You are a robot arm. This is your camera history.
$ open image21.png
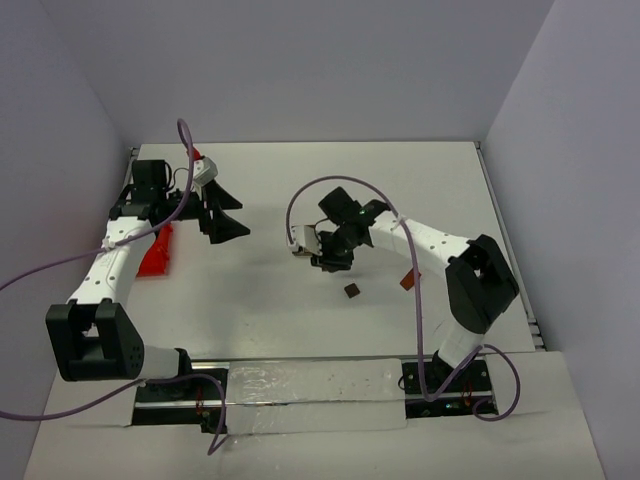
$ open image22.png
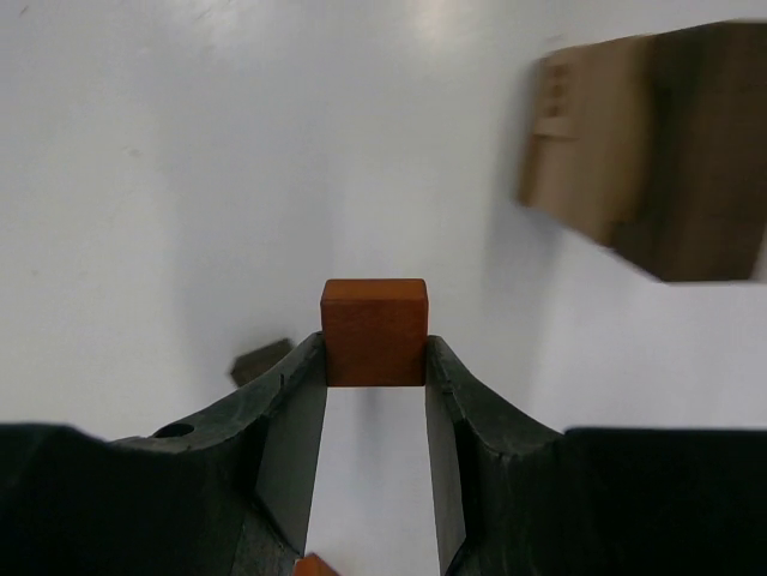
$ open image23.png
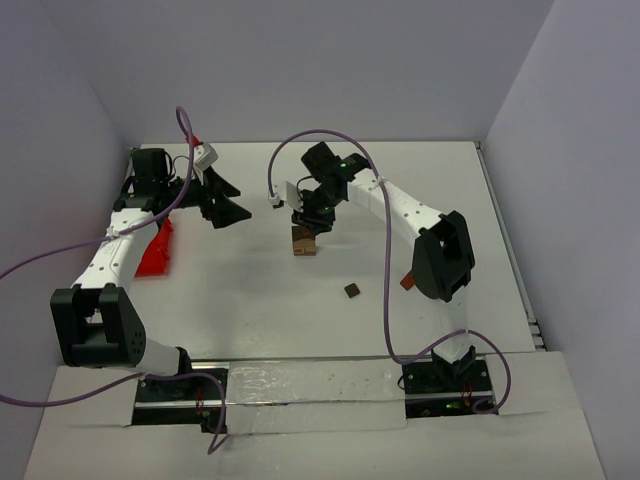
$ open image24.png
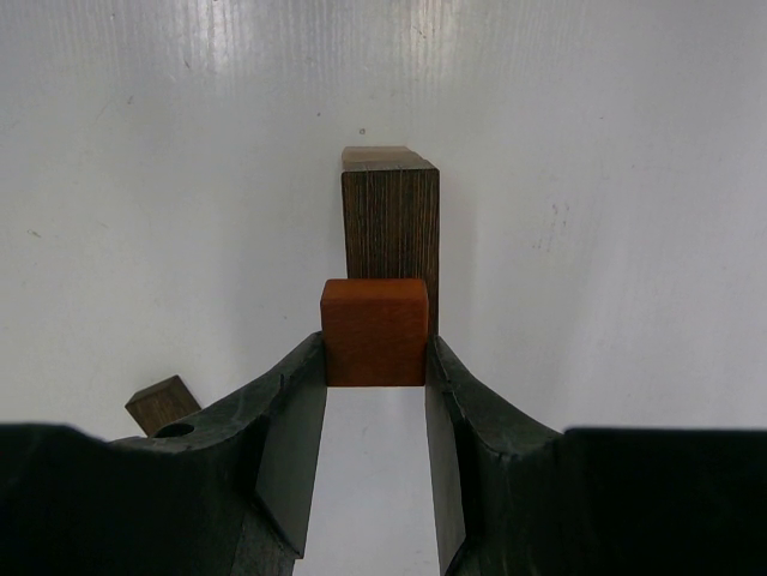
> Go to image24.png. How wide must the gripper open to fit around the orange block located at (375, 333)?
0.029 m
